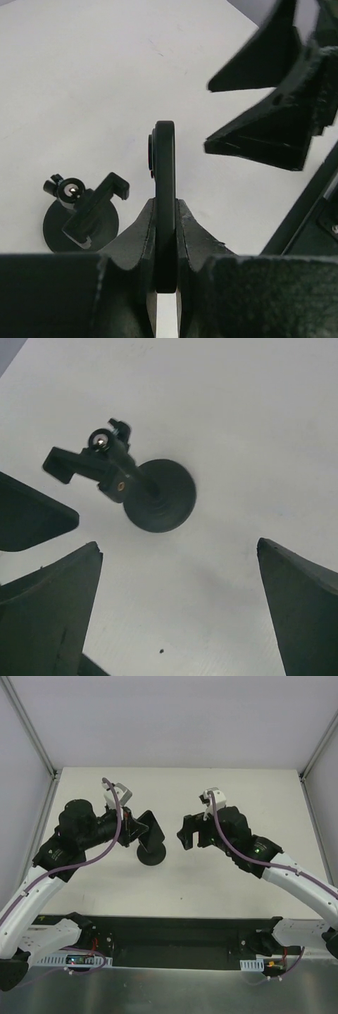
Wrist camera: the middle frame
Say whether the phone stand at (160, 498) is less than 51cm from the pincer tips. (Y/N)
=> Y
